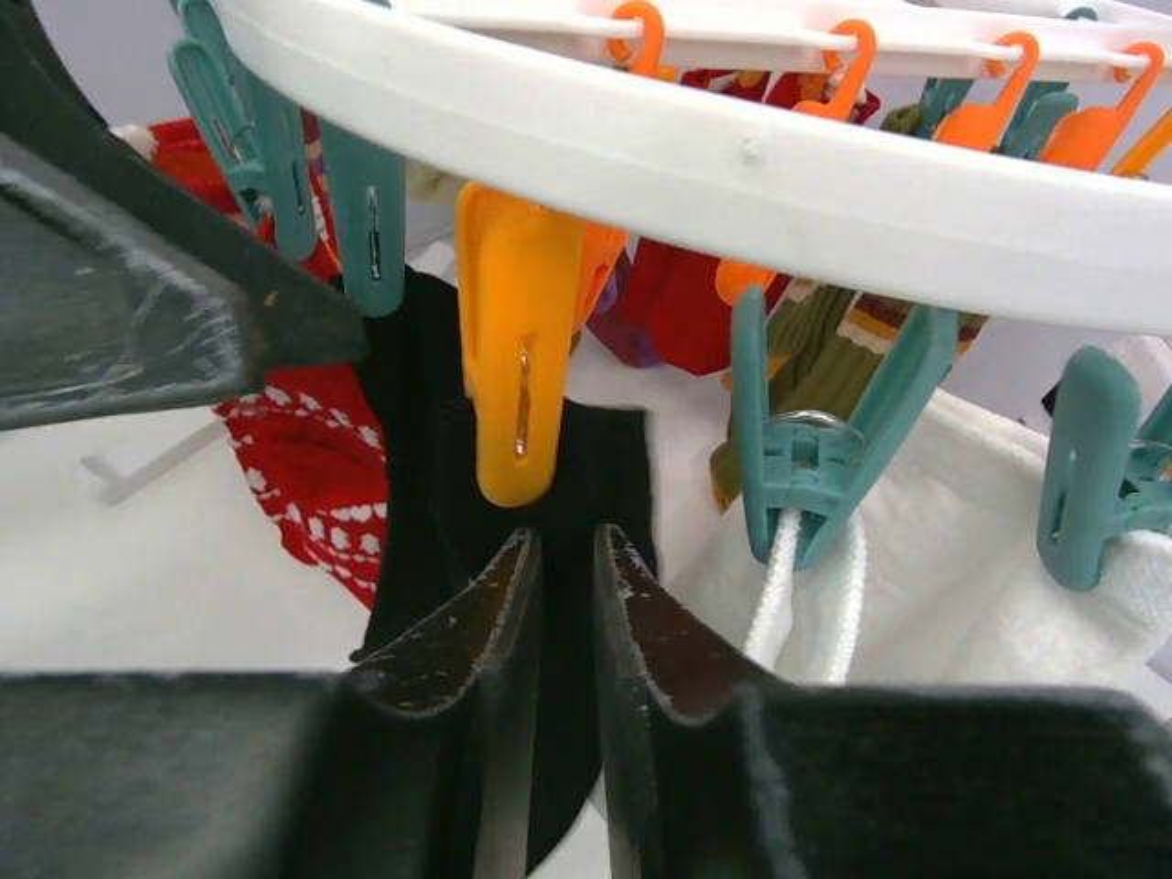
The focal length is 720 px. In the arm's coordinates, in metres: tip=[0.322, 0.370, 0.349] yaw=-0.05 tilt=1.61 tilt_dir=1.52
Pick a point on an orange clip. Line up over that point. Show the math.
Orange clip: at (1088, 132)
Spot straight below the gripper: (567, 542)
Gap right in the picture ≈ 0.165 m
Gap up in the picture ≈ 0.147 m
Picture right, in the arm's axes = (cos(yaw), sin(yaw)) = (cos(-0.05), sin(-0.05)) = (0.999, -0.050)
Picture up, in the arm's axes = (-sin(yaw), cos(yaw)) = (0.050, 0.999)
Move = gap right · picture right + gap up · picture up = 0.165 · (0.999, -0.050) + 0.147 · (0.050, 0.999) = (0.172, 0.139) m
New position = tip + move = (0.322, 0.370) + (0.172, 0.139) = (0.494, 0.509) m
Length of the move = √(0.172² + 0.139²) = 0.221 m
Lined up before moving (within 0.02 m)? 0.221 ≥ 0.02, so no
